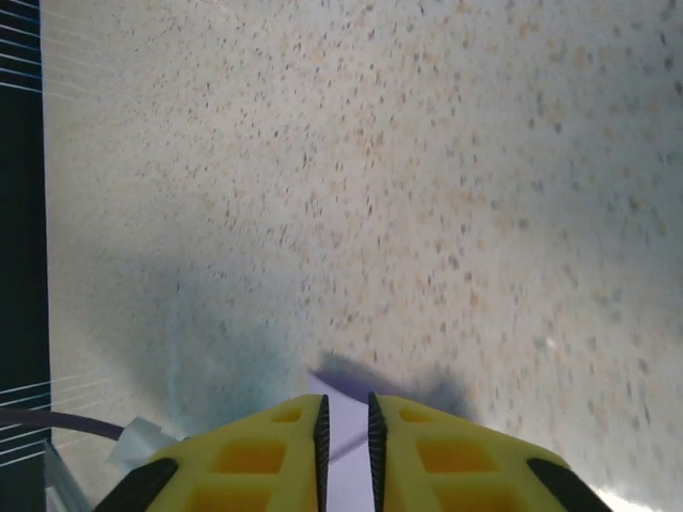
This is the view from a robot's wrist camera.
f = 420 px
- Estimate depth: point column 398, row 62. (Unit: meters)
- That's 0.166 meters.
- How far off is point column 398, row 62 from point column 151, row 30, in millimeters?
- Around 249 millimeters.
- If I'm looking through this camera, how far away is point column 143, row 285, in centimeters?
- Its depth is about 35.2 centimeters.
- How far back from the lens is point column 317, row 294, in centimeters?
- It's about 20.5 centimeters away.
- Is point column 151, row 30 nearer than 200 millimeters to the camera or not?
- no
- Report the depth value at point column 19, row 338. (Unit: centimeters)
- Estimated at 60.6 centimeters.
